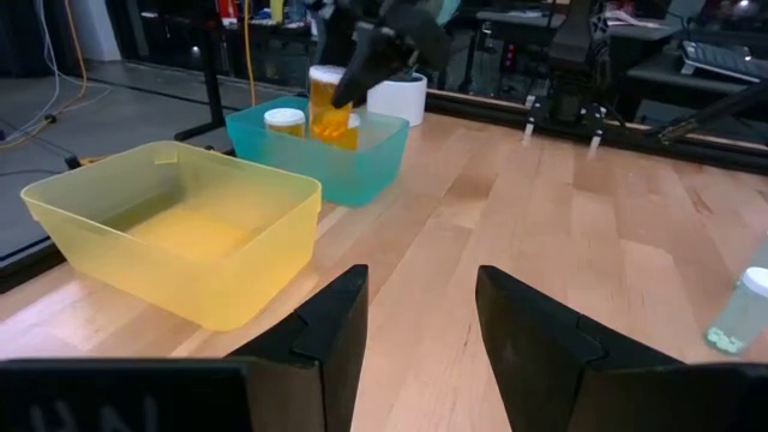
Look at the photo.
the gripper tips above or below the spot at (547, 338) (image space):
above
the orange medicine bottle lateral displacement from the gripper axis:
left: 6.8 cm
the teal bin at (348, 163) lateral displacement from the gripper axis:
left: 4.9 cm
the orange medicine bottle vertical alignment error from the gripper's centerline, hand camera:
up: 2.7 cm
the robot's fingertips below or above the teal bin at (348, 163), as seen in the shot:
below
